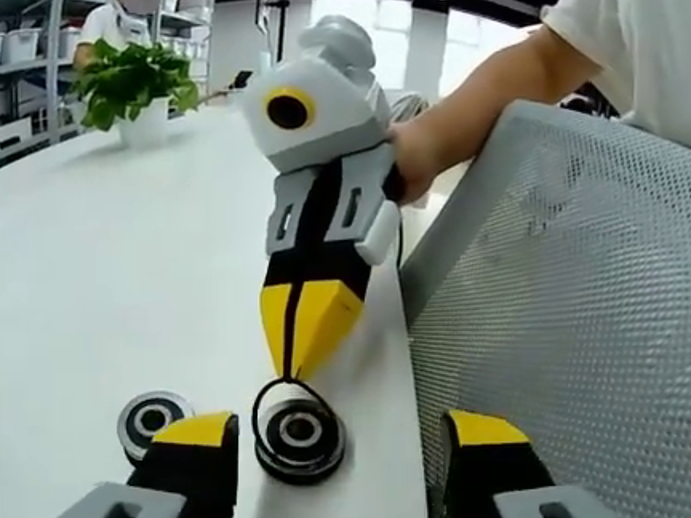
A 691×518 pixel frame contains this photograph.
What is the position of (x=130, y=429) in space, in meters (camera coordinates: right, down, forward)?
(-0.105, 0.081, 0.125)

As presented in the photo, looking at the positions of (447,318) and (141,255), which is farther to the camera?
(141,255)

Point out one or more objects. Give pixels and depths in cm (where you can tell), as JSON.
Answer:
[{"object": "potted plant", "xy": [133, 77], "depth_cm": 59.9}, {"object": "black rubber ring", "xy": [267, 406]}]

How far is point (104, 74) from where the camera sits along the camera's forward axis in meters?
0.552

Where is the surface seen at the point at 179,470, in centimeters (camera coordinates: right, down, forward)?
(-4.4, 5.6, 6.9)

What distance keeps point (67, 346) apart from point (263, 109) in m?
0.213

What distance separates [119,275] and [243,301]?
0.428 feet

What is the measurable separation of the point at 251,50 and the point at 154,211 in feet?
17.459

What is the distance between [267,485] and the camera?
0.131m

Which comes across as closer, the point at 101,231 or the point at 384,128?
the point at 384,128

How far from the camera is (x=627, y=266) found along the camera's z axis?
0.412 feet

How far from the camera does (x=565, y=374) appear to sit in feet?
0.445

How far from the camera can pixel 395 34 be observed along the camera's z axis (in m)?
4.428

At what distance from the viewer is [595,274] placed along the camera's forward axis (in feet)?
0.472

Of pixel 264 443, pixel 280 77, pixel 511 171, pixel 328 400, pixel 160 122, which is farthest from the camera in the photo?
pixel 160 122

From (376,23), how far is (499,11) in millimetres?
2019

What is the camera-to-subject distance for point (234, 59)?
4.510m

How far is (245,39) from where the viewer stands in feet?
14.381
